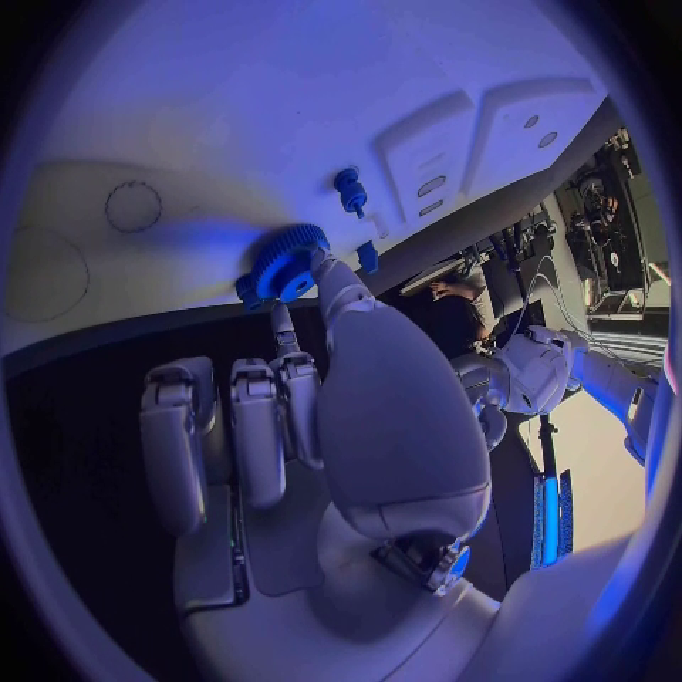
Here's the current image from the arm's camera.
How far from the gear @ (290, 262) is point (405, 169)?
3.3 inches
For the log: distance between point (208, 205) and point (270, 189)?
1.2 inches
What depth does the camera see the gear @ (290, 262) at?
4.7 inches
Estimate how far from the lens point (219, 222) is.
3.1 inches
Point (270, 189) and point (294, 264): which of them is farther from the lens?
Point (294, 264)
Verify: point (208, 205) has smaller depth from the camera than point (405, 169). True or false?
True
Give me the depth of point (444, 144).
2.9 inches
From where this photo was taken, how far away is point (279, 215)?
3.8 inches
